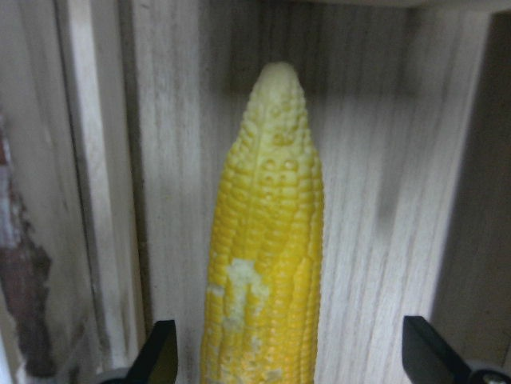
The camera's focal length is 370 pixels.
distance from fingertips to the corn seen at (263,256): 0.07 meters.
